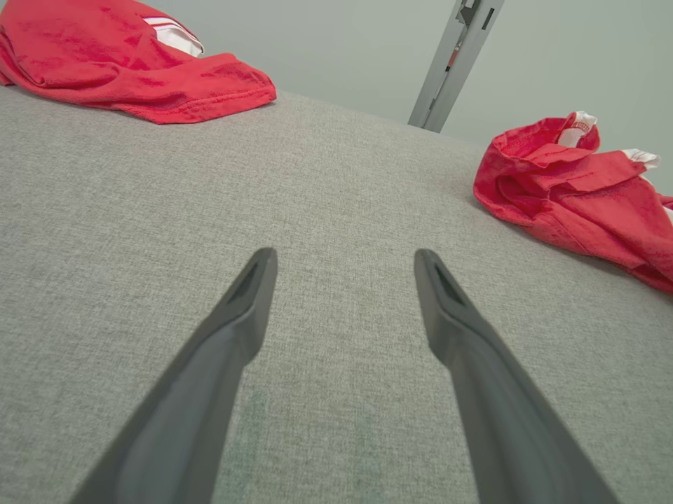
is the camera less than 0.1 meters away from the garment @ (588, 203)
A. No
B. Yes
Answer: A.
Looking at this photo, what's the depth of point (163, 393)?
A. 0.062 meters
B. 0.039 meters
Answer: A.
How far does point (617, 92) sit from the garment @ (588, 203)?
A. 0.854 meters
B. 0.599 meters
C. 0.421 meters
D. 0.295 meters
Answer: B.
What is the depth value of point (205, 180)?
A. 0.232 meters
B. 0.392 meters
Answer: A.
Find the distance between point (265, 41) and the camera.
A. 1.969 meters
B. 0.617 meters
C. 0.345 meters
D. 1.102 meters
Answer: B.
Please tell me the depth of point (612, 463) as seen from the camera.
A. 0.557 meters
B. 0.307 meters
C. 0.094 meters
D. 0.170 meters
Answer: D.
